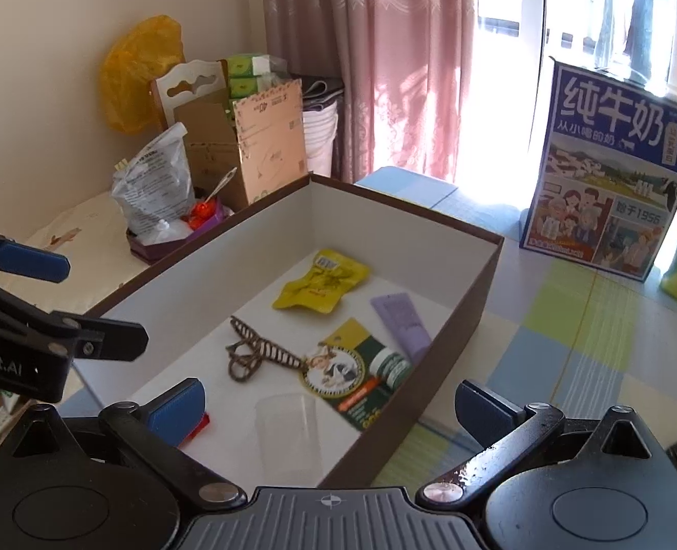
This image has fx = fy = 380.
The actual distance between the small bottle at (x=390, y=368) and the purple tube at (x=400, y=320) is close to 7.4 cm.
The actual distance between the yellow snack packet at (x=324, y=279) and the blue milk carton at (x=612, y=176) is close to 40.4 cm.
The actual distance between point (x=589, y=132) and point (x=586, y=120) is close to 1.6 cm.
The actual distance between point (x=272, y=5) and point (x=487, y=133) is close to 107.3 cm.
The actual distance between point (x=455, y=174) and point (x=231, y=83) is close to 92.0 cm.
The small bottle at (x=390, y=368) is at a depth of 34.0 cm.
